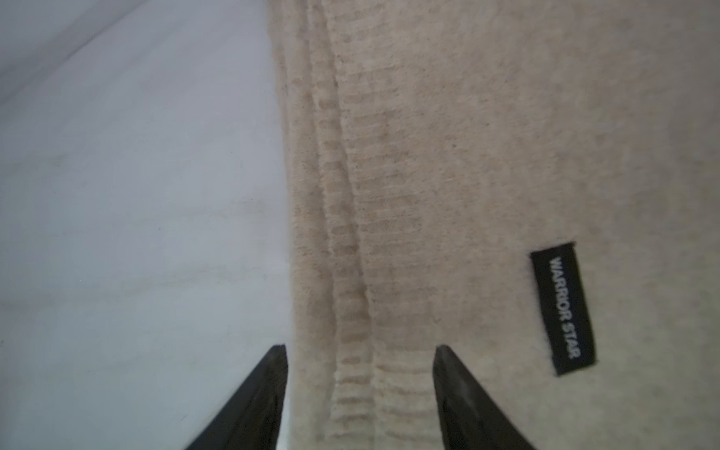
| which farther point (616, 404) or point (54, 364) | Point (54, 364) |
| point-to-point distance point (630, 301)–point (426, 180) | 93 mm |
| camera-to-point (453, 293) distance | 110 mm |
| depth reading for point (630, 301) | 110 mm |
| estimated depth of point (338, 375) | 120 mm |
| distance camera to point (649, 225) | 109 mm |
| camera-to-point (426, 180) distance | 111 mm |
| distance point (616, 404) to point (54, 364) | 295 mm |
